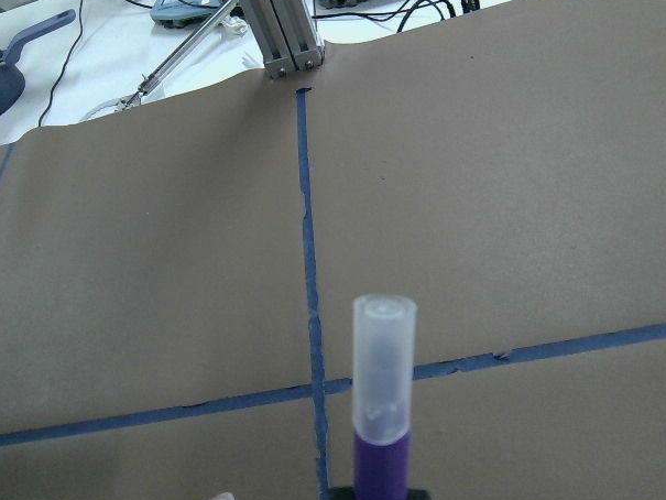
Operator: Say how far the point at column 123, row 372 is from the point at column 467, row 314. Measure in centimetres. Digits only.
Robot: 28.2
Operator: I need to know which of the point at column 305, row 54 and the point at column 523, row 371 is farther from the camera.
Robot: point at column 305, row 54
Operator: Not the pixel distance, the real one: how far is the point at column 493, row 329 from the point at column 598, row 9? Measure in centimetres. Digits only.
Robot: 37.2
